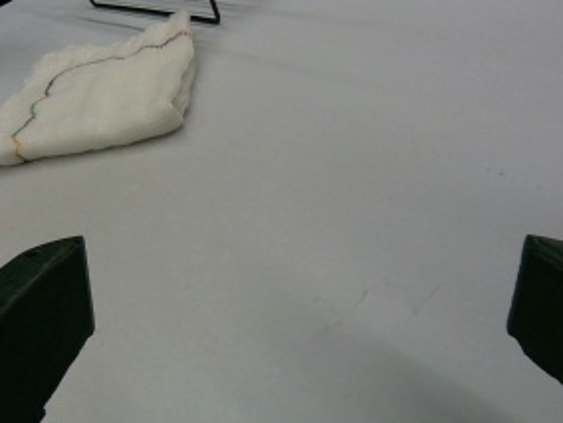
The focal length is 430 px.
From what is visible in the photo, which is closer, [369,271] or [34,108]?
[369,271]

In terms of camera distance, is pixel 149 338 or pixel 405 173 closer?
pixel 149 338

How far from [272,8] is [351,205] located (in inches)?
9.02

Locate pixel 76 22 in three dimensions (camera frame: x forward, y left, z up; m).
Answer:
(0.440, 0.214, 0.197)

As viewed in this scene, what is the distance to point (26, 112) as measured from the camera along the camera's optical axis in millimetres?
286

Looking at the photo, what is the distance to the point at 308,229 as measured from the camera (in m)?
0.18

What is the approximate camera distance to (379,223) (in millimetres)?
179

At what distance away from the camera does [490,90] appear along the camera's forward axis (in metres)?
0.22

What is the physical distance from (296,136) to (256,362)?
0.12 meters

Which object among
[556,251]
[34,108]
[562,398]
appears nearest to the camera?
[556,251]

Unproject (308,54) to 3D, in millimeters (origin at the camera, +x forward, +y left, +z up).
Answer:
(286, -17, 103)

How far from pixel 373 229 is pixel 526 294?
0.305 ft

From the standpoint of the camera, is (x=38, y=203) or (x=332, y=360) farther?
(x=38, y=203)

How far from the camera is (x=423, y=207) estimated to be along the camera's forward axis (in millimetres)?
180

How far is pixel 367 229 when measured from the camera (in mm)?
178

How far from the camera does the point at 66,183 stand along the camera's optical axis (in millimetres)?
247

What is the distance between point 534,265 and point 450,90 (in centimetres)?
16.8

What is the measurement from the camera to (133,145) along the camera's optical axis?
0.26m

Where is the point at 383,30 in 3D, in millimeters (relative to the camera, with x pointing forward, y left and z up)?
(285, -66, 117)

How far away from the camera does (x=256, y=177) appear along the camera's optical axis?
0.21 meters

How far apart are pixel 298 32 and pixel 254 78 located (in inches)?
2.34

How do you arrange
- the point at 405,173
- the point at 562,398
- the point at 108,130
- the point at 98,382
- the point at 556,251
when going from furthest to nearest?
the point at 108,130, the point at 405,173, the point at 98,382, the point at 562,398, the point at 556,251
